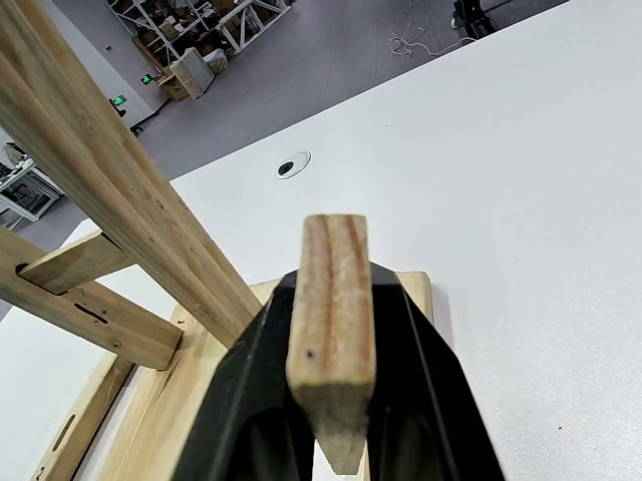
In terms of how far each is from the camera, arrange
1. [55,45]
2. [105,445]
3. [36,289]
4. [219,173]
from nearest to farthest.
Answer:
1. [55,45]
2. [36,289]
3. [105,445]
4. [219,173]

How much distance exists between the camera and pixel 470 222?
0.238 meters

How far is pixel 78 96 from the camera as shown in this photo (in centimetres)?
11.5

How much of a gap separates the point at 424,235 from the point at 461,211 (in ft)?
0.115

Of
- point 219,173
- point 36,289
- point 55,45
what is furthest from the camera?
point 219,173

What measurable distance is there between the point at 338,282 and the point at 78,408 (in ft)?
1.206

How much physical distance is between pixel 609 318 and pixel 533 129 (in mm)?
178

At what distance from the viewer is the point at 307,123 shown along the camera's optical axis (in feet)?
1.609

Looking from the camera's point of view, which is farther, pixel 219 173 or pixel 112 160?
pixel 219 173

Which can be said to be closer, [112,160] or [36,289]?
[112,160]

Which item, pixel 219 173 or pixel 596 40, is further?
pixel 219 173

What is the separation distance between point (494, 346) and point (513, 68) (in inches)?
12.21

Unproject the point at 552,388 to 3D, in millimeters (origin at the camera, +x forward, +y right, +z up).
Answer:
(157, 113, -69)

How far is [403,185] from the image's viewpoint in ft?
0.983

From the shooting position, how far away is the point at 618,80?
25.2 centimetres

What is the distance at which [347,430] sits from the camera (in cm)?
6.7

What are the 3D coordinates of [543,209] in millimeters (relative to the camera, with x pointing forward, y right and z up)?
(217, 150, 32)

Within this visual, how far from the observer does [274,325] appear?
0.222 feet

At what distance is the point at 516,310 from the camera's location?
187mm

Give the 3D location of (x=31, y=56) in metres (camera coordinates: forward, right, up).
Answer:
(0.102, -0.104, 0.069)

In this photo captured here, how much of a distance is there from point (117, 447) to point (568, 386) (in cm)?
31.1

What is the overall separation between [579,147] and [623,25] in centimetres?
18.4

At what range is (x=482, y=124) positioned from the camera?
11.76 inches
